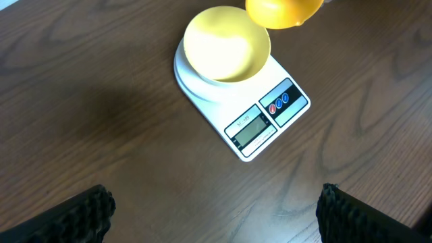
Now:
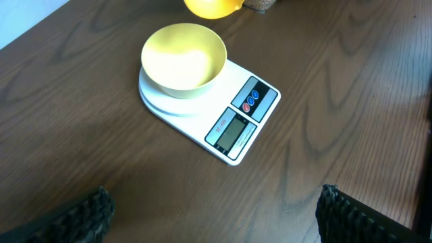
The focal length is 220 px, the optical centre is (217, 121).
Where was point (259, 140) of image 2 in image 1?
[275, 143]
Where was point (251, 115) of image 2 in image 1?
[275, 118]
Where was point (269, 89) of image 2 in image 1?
[301, 95]
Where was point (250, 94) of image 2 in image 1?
[280, 96]
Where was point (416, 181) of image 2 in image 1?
[412, 225]
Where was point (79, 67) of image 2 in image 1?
[120, 22]
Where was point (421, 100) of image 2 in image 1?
out of view
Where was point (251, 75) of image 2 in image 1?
[287, 76]
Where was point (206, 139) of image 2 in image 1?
[225, 130]
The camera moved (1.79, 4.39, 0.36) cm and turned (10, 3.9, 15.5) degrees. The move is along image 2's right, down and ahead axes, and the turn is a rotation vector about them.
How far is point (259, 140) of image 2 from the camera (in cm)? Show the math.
Match in image 1: (275, 143)
Lens distortion: small
With the camera's turn undone = (275, 143) rotated by (-10, -3.9, -15.5) degrees = (270, 167)
Disparity in y = 167 - 140 = 27 px
Pixels from centre = 167 - 121 = 46 px
Depth = (focal length * move down - pixels from centre * move ahead) / disparity = (220 * 4.39 - 46 * 0.36) / 27 = (965.8 - 16.56) / 27 = 949.24 / 27 = 35.2 cm
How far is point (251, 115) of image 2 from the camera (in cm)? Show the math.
Match in image 1: (275, 118)
Lens distortion: small
With the camera's turn undone = (275, 118) rotated by (-10, -3.9, -15.5) degrees = (262, 143)
Disparity in y = 143 - 115 = 28 px
Pixels from centre = 143 - 121 = 22 px
Depth = (focal length * move down - pixels from centre * move ahead) / disparity = (220 * 4.39 - 22 * 0.36) / 28 = (965.8 - 7.92) / 28 = 957.88 / 28 = 34.2 cm
